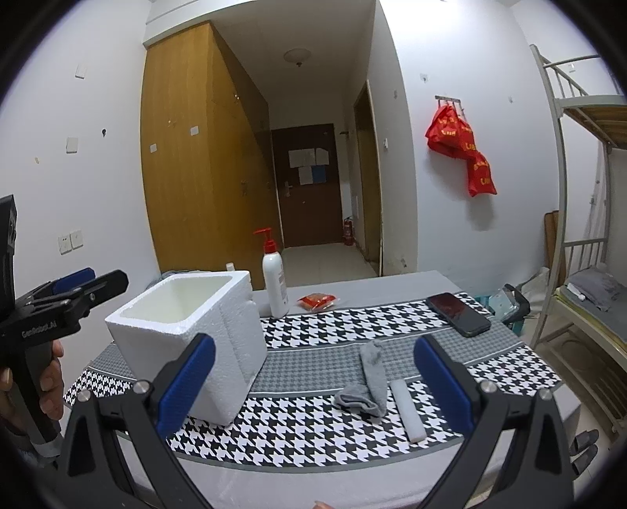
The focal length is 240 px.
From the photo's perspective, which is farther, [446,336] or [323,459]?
[446,336]

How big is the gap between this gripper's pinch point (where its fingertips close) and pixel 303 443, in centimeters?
20.8

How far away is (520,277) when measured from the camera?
4.834ft

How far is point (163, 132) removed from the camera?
4.116 feet

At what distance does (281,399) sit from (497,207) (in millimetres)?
1795

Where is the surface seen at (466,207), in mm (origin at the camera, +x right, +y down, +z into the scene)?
(1008, -391, 1317)

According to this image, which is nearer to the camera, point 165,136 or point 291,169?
point 165,136

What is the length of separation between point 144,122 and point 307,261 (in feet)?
8.626

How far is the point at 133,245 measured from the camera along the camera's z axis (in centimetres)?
128.0

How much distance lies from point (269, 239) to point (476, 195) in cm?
147.7

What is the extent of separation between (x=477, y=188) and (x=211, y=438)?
1.676m

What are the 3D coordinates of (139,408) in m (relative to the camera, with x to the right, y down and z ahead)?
(-0.056, 0.046, 0.052)

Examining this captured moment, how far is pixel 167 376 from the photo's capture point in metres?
0.072

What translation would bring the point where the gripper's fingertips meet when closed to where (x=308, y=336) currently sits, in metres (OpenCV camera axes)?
(-0.012, 0.101, 0.329)

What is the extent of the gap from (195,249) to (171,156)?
700mm

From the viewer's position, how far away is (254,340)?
358mm

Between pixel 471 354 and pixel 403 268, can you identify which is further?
pixel 403 268

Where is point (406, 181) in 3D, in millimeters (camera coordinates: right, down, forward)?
(613, -563, 1437)

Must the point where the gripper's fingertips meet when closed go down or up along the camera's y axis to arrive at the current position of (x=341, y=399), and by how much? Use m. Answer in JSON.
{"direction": "down", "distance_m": 0.139}

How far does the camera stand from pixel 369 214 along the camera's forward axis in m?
2.843

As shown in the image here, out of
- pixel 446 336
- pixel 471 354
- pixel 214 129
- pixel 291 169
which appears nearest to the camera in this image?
pixel 471 354

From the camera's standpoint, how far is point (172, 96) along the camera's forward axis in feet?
3.803

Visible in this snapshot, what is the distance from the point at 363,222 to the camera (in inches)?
118.76

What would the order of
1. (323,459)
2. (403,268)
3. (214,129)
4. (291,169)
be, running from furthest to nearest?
(291,169) → (403,268) → (214,129) → (323,459)

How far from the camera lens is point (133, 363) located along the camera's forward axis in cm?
24.9

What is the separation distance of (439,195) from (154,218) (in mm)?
1953

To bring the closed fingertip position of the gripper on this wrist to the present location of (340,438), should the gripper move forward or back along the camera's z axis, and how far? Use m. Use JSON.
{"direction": "forward", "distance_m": 0.108}
